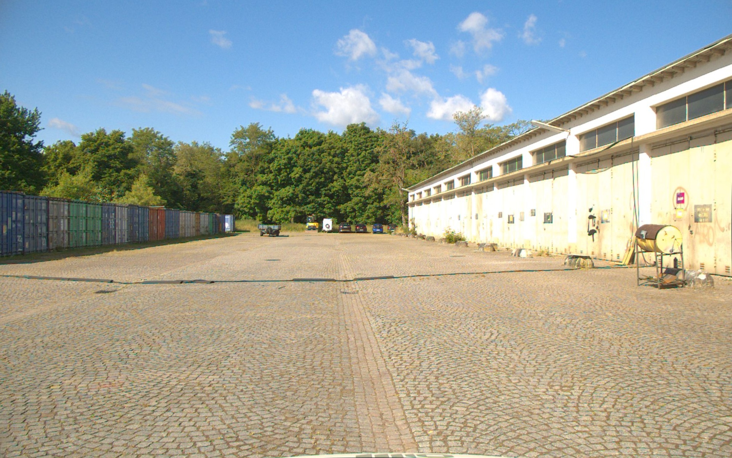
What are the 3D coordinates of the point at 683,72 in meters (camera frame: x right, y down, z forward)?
(8.83, -4.13, 17.48)

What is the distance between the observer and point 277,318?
33.8 feet

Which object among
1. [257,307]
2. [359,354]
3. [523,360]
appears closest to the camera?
[523,360]

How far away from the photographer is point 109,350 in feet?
24.7

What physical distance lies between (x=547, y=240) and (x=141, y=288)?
766 inches

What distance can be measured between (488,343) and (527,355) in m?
0.80

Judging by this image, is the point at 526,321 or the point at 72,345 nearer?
the point at 72,345

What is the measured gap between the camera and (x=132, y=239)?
42459 millimetres

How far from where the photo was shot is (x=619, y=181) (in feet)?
71.4

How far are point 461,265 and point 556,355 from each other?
14.1 metres

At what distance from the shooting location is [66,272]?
64.7 ft

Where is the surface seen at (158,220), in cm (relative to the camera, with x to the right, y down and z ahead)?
(-1709, -34, 4913)

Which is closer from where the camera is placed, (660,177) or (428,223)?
(660,177)

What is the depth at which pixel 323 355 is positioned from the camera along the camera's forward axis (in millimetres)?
7370

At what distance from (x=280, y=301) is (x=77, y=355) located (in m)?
5.43

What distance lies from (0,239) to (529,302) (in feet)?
73.9

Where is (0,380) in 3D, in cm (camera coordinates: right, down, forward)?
(-369, 147, 612)

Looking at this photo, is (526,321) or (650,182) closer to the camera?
(526,321)

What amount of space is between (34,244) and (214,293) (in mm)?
18415

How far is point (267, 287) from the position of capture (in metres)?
15.2

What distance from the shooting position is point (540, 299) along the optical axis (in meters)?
11.9

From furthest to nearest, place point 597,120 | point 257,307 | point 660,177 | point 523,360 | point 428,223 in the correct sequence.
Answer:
point 428,223
point 597,120
point 660,177
point 257,307
point 523,360

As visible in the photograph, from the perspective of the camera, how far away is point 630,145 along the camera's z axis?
20.7 metres
